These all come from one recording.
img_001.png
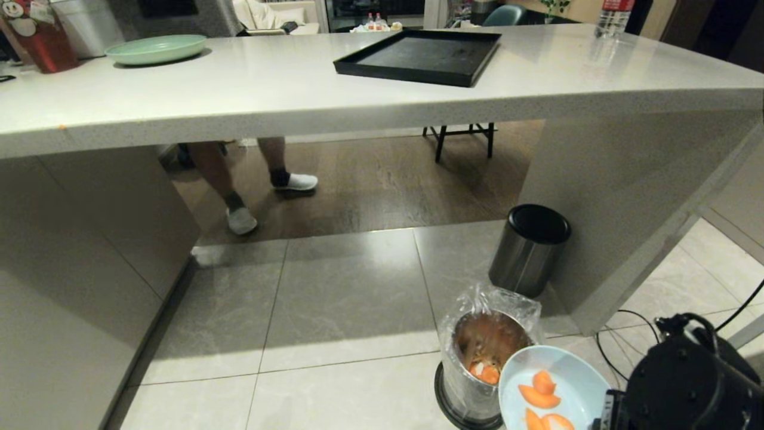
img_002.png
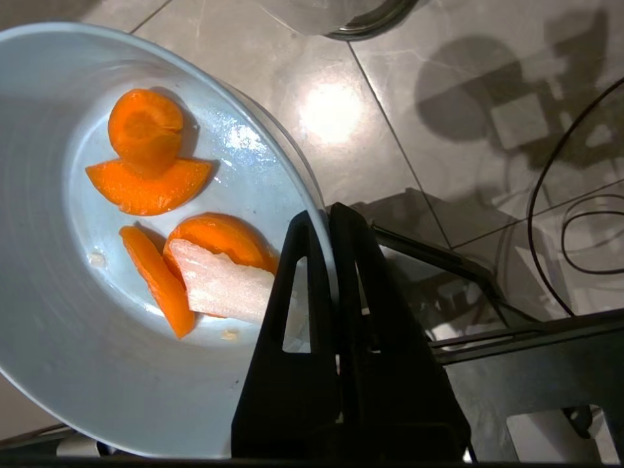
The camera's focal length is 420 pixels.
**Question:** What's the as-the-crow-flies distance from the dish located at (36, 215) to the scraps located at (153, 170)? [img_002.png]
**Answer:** 0.045 meters

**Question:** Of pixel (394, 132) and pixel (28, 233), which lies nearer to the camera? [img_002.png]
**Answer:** Pixel (28, 233)

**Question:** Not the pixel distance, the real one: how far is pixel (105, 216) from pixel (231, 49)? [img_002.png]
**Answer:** 0.670 meters

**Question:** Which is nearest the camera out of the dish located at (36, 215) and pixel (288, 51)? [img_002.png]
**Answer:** The dish located at (36, 215)

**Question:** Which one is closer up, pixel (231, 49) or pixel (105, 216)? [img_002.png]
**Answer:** Pixel (105, 216)

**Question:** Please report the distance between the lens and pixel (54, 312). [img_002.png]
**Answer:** 0.133 meters

